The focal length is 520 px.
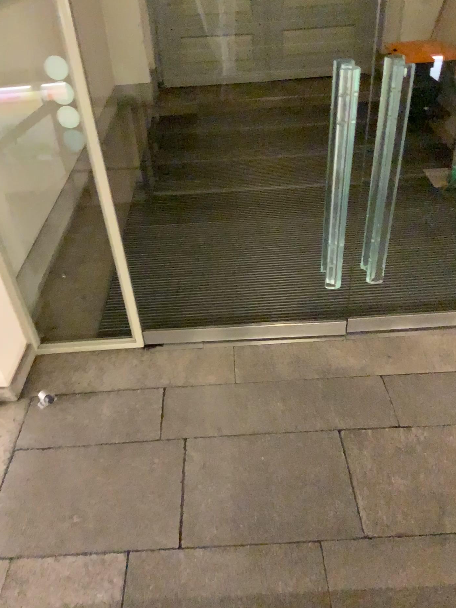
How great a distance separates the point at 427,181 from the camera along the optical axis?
478cm

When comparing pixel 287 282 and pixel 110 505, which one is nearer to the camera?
pixel 110 505

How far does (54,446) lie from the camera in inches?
103

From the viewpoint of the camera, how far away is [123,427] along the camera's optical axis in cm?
270

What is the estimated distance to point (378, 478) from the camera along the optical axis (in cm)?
238

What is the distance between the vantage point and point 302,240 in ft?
13.4

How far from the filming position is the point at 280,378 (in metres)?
2.92

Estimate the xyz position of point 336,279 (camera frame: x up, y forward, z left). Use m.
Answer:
(0.14, 2.90, -0.61)

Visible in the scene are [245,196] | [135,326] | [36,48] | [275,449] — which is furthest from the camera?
[245,196]

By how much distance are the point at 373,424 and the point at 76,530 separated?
149 cm

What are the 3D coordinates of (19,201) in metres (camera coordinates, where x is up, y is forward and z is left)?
(0.67, 3.35, 1.35)

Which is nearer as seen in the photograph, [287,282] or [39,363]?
[39,363]

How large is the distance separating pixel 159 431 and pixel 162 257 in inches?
67.9

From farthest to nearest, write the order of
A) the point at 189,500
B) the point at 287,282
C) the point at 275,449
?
the point at 287,282 → the point at 275,449 → the point at 189,500

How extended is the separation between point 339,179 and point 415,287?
121cm

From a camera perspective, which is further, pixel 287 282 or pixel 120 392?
pixel 287 282

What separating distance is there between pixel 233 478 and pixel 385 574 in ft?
2.44

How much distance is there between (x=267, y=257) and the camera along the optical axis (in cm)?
391

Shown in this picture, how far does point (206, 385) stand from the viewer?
289cm

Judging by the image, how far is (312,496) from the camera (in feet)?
7.62

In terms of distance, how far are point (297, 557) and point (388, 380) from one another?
1.15m

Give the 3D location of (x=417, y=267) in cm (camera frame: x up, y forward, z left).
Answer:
(26, 366, -134)

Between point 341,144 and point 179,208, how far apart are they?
227cm
